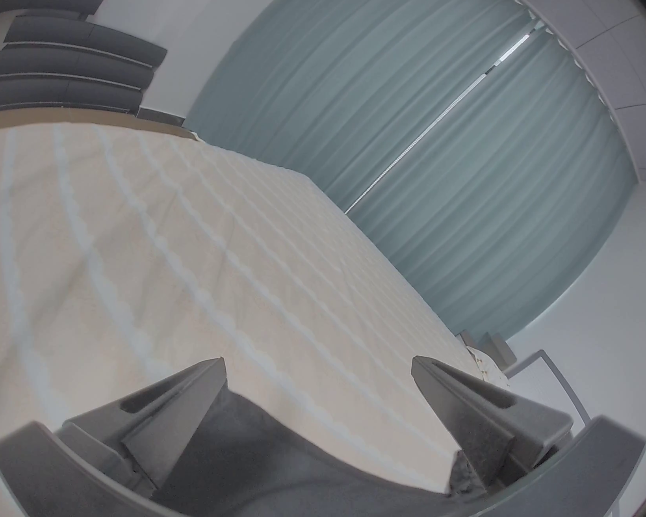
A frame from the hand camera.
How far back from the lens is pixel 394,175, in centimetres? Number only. 120.9
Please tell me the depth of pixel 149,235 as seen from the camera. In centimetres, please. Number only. 17.6
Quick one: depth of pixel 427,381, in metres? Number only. 0.074
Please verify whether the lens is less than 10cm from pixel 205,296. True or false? False
